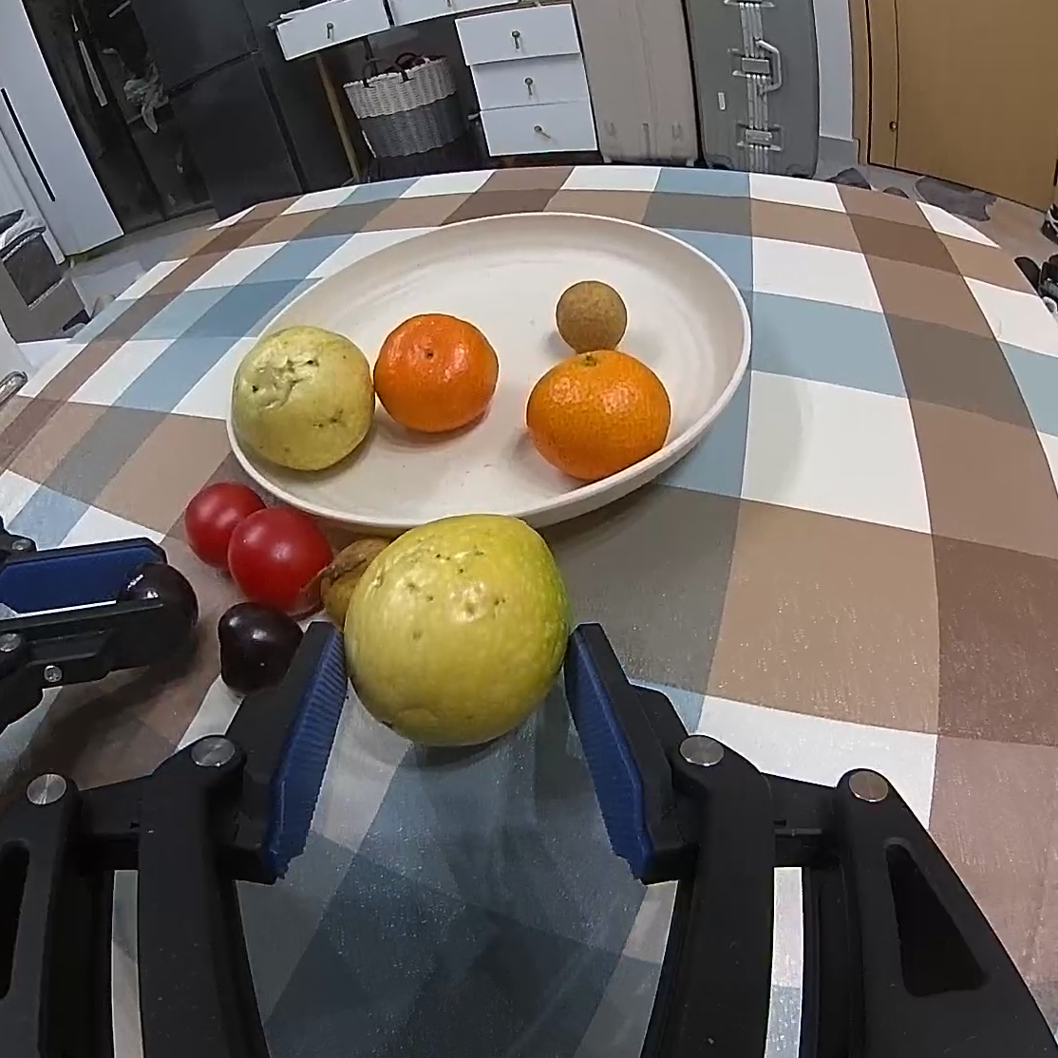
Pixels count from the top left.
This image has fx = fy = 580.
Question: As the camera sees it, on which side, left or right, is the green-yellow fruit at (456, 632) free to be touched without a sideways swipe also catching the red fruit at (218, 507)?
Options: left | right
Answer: right

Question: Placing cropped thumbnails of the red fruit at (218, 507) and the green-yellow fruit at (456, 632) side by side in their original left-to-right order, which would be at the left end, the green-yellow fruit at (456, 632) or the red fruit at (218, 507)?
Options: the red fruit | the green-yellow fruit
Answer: the red fruit

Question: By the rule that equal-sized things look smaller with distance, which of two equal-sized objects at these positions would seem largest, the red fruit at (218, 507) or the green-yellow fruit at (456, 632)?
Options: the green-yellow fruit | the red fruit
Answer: the green-yellow fruit

